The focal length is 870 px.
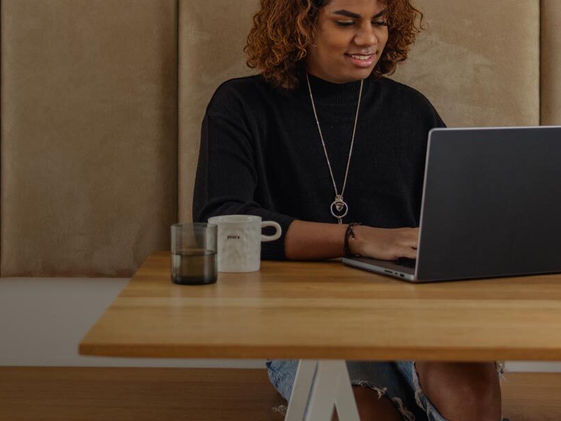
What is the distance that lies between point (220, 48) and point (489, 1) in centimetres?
67

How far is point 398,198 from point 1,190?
101 centimetres

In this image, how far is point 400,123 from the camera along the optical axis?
1.90m

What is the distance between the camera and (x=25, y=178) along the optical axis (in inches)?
85.6

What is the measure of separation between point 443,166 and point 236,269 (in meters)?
0.37

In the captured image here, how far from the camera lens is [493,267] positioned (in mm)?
1287

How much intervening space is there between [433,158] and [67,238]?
125 cm

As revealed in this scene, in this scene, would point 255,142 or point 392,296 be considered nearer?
point 392,296

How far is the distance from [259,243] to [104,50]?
991 mm

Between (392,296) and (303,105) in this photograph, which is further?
(303,105)

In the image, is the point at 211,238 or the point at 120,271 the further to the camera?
the point at 120,271

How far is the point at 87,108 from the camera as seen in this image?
2162 mm

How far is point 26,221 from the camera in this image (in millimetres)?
2178

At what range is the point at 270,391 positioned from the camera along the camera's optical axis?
198cm

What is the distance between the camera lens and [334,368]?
3.62 ft

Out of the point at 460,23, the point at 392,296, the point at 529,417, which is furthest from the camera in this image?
the point at 460,23

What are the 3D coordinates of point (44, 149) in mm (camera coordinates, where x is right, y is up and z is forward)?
(-578, 151, 2169)

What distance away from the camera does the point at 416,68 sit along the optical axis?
2.12 metres

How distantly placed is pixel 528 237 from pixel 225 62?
1.05 meters

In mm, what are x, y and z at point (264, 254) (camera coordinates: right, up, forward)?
(-27, -77, 1532)

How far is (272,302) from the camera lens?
1.11m

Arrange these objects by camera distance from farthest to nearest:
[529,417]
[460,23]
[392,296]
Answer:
[460,23], [529,417], [392,296]

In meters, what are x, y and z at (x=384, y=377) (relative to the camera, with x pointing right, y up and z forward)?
(0.18, -0.28, 1.47)
